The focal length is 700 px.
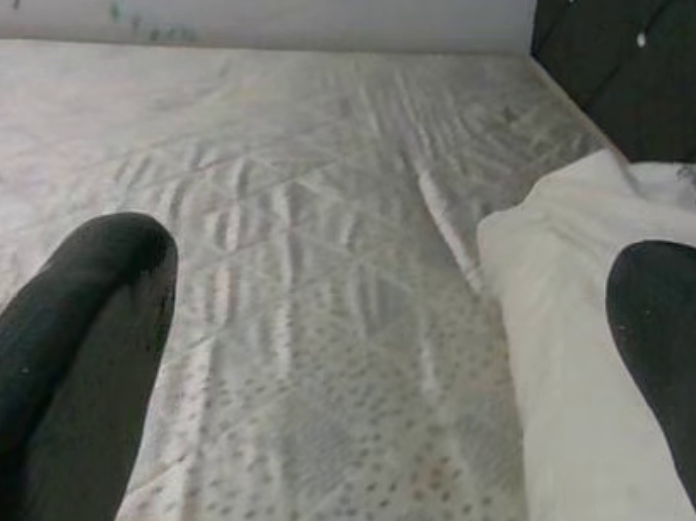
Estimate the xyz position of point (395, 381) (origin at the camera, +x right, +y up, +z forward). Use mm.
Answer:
(44, -110, 643)

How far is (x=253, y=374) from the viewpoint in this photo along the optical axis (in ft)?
2.08

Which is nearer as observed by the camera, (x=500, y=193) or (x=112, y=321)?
(x=112, y=321)

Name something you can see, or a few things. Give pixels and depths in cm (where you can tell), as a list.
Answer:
- mattress (312, 234): 83.2 cm
- pillow (602, 318)

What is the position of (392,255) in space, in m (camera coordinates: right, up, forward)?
(0.052, 0.006, 0.808)

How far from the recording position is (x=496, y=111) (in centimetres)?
116.6

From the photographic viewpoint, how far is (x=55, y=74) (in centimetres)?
120.6

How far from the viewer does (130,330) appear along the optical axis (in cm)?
8.5

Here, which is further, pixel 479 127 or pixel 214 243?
pixel 479 127

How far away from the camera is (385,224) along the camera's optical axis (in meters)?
0.86

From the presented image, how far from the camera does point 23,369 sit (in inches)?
2.59

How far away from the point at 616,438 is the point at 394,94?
0.88 metres

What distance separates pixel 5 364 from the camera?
66 millimetres

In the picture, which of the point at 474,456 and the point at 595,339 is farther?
the point at 474,456

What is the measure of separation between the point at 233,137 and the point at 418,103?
1.101ft

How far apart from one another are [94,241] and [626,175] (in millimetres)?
659

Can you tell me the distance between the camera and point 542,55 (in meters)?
1.34

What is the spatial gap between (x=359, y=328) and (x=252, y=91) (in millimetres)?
634
